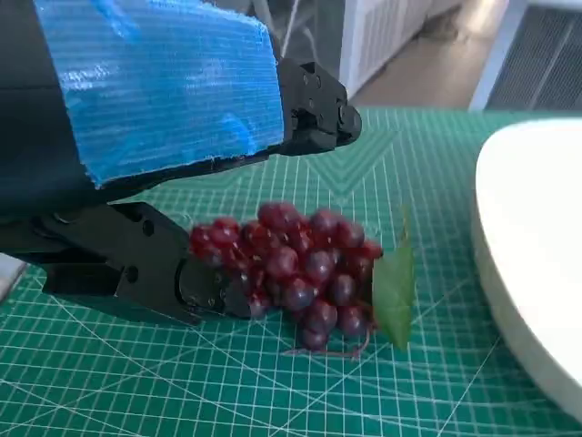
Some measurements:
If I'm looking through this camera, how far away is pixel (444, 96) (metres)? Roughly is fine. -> I'd estimate 1.96 metres.
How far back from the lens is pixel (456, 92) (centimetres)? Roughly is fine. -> About 198 centimetres from the camera.
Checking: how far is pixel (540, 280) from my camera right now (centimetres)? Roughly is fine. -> Roughly 23 centimetres from the viewpoint.
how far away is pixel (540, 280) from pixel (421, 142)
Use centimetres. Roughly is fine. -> Approximately 18 centimetres.
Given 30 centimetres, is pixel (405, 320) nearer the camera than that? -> yes
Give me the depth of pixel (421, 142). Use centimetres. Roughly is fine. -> It's roughly 36 centimetres from the lens.
